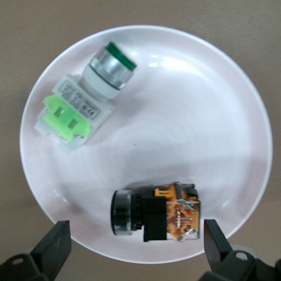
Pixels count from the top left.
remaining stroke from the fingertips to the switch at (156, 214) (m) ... 0.005
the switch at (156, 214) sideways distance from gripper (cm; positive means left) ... -1.5
